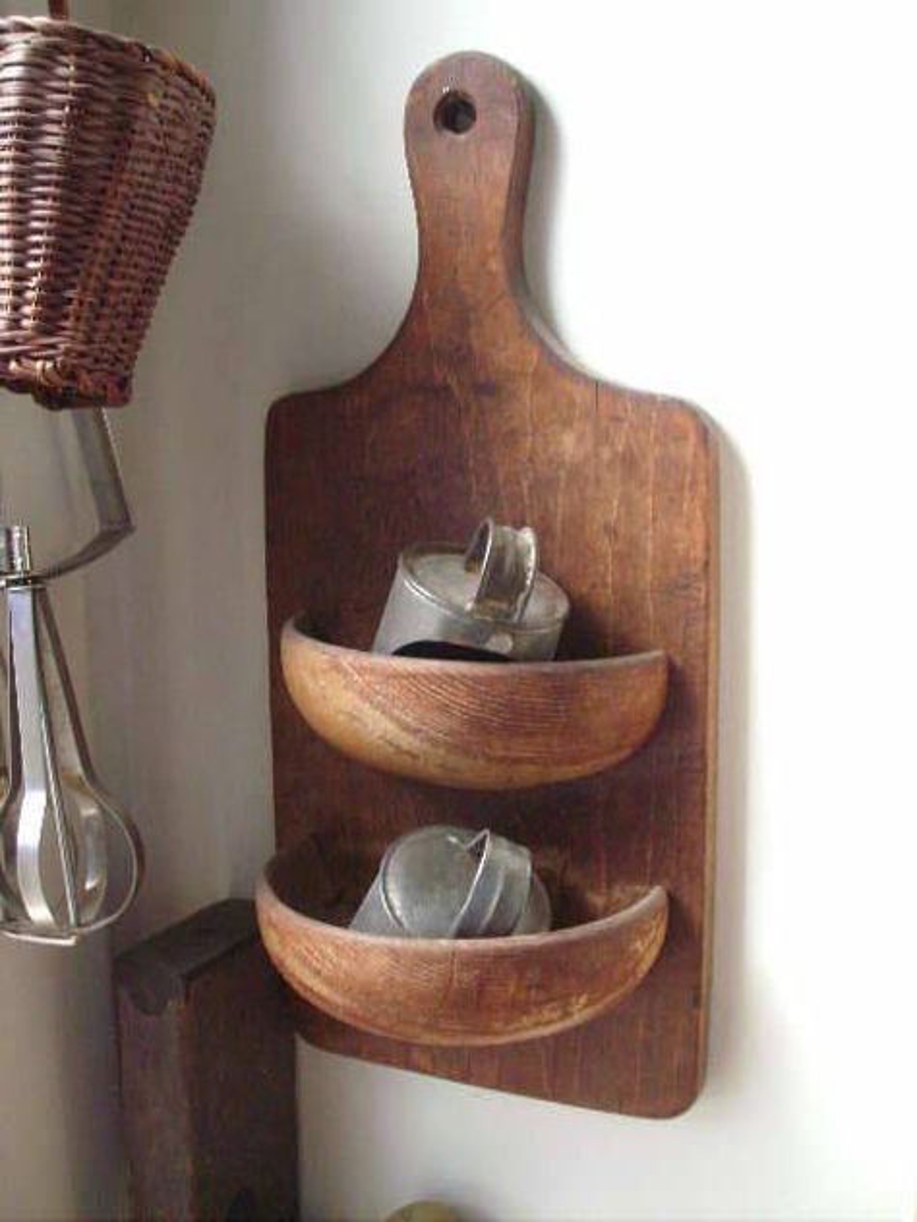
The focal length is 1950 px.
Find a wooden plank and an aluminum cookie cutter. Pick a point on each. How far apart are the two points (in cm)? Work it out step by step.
Wooden plank: at (591, 534), depth: about 89.8 cm
Aluminum cookie cutter: at (455, 888), depth: about 84.8 cm
Offset across the image: about 16.8 cm
Depth offset = 89.8 - 84.8 = 5.0 cm
Straight-line distance = sqrt(offset across the image^2 + depth offset^2) = sqrt(16.8^2 + 5.0^2) = 17.5 cm
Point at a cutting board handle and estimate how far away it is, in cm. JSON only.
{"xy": [469, 180], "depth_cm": 89.1}
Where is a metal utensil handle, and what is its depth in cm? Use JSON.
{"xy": [502, 571], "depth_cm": 81.5}
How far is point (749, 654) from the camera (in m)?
0.89
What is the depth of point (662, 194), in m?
0.87
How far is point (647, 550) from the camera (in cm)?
88.6
